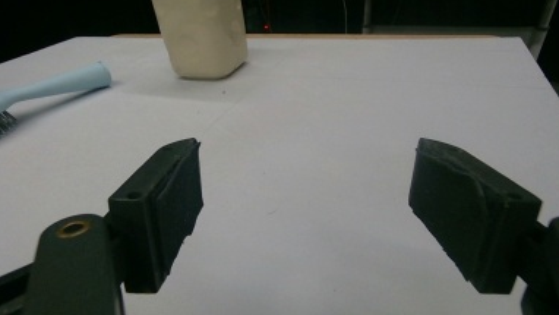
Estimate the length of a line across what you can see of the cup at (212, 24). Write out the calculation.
Actual size ≈ 9.6 cm
Edge pixels: (161, 33), (244, 20)
Size in pixels = √((244 − 161)² + (33 − 20)²) = 84 px
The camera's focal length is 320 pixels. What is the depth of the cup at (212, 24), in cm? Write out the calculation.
Distance = focal length × actual size ÷ size in pixels = 320 × 9.6 ÷ 84 = 36.6 cm
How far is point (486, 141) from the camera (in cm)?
22.9
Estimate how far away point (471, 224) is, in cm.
7.4
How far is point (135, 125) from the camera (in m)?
0.305
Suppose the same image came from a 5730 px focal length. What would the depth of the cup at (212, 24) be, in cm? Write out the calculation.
Distance = focal length × actual size ÷ size in pixels = 5730 × 9.6 ÷ 84 = 654.9 cm
